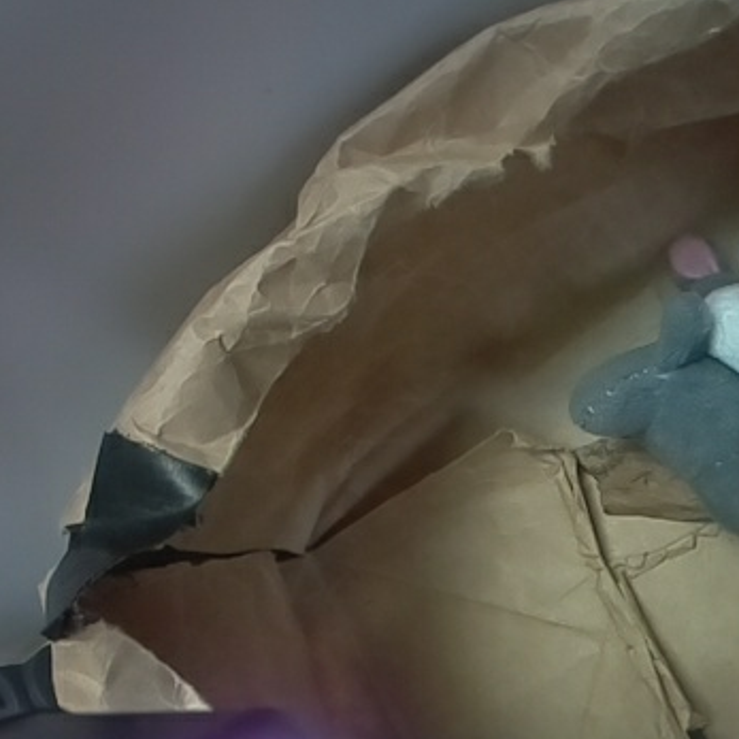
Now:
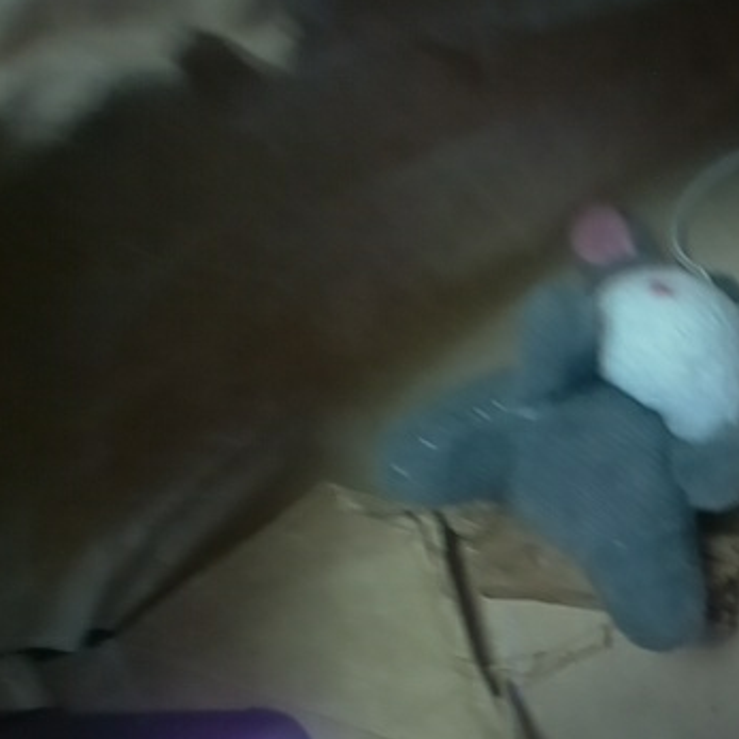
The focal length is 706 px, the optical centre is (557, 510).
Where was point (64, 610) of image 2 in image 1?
[296, 523]
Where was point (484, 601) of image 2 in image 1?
[604, 517]
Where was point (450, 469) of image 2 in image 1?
[614, 412]
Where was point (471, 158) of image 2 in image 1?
[608, 204]
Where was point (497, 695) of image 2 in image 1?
[616, 581]
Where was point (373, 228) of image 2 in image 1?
[538, 251]
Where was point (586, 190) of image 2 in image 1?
[682, 225]
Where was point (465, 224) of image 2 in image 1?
[598, 248]
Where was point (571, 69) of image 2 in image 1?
[683, 148]
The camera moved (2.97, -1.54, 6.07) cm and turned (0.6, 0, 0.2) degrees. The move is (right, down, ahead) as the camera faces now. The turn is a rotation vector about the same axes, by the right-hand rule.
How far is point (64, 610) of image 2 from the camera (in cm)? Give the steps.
Match in image 1: (296, 523)
Lens distortion: too large to triangulate
Depth ≈ 14.6 cm
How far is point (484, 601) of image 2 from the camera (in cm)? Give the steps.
Match in image 1: (604, 517)
Lens distortion: small
Without the rotation = (604, 517) rotated by (-0.6, 0, -0.2) degrees = (604, 524)
Shift in x = 604 - 484 = 120 px
Pixels from centre = 604 - 557 = 47 px
Depth = (focal length × move right - pixels from centre × move ahead) / shift = (706 × 2.97 - 47 × 6.07) / 120 = (2096.82 - 285.29) / 120 = 1811.53 / 120 = 15.1 cm
